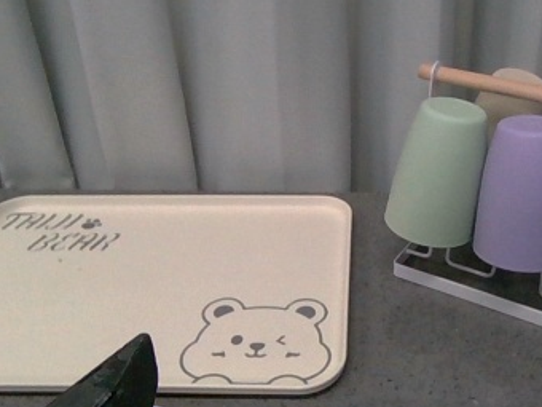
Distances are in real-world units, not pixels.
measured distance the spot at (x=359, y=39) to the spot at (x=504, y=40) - 15 cm
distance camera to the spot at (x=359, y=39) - 64 cm
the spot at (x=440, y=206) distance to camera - 49 cm
